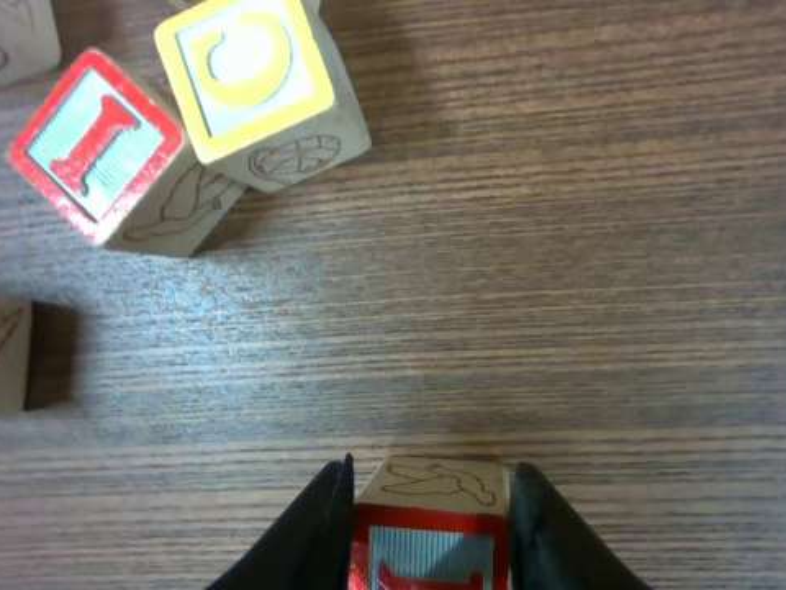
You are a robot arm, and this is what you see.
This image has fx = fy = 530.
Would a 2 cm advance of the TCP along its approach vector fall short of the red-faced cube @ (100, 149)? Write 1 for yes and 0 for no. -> 1
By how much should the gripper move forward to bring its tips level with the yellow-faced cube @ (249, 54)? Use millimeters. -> 38
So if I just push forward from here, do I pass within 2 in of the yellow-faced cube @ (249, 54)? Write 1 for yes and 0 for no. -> 0
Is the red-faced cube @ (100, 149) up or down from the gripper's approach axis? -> up
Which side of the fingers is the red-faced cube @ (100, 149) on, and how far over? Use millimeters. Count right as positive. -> -65
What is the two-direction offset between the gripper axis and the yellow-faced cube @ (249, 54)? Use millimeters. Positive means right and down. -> (-35, -71)
